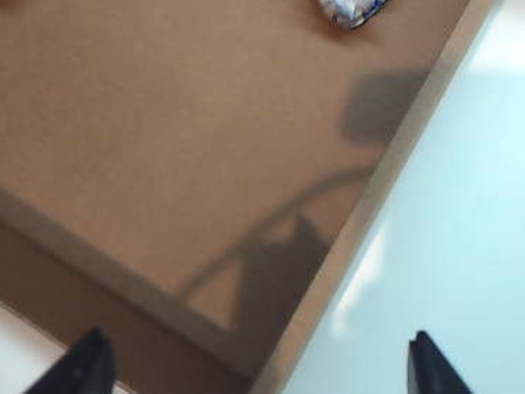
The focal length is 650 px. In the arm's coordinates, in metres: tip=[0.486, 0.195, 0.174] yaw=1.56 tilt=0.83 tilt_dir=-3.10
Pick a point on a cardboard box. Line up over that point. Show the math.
Cardboard box: at (134, 134)
Where the gripper would land: (309, 328)
Offset right in the image ≈ -0.073 m
Offset up in the image ≈ 0.063 m
Image right, in the arm's axes = (cos(yaw), sin(yaw)) = (cos(1.56), sin(1.56)) = (0.011, 1.000)
Image up, in the arm's axes = (-sin(yaw), cos(yaw)) = (-1.000, 0.011)
Move = offset right * image right + offset up * image up = -0.073 * (0.011, 1.000) + 0.063 * (-1.000, 0.011) = (-0.064, -0.072) m
Target = tip + move = (0.486, 0.195) + (-0.064, -0.072) = (0.422, 0.123) m
Distance to move = sqrt((-0.064)^2 + (-0.072)^2) = 0.096 m
Lined up to begin with (within 0.02 m)? 0.096 >= 0.02, so no
